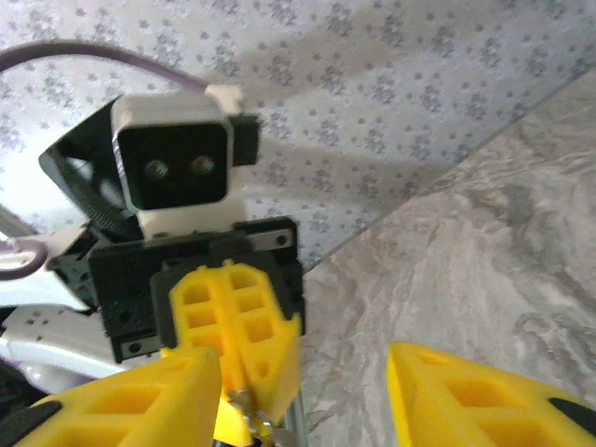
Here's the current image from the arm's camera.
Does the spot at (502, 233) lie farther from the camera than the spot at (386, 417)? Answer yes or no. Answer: yes
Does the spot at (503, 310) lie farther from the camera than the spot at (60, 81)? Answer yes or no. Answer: no
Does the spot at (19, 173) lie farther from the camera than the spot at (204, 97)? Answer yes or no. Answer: yes
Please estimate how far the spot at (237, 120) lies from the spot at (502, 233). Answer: Around 410 mm.
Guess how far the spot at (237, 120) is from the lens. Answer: Its depth is about 151 mm.
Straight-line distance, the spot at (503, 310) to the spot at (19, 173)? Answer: approx 748 mm
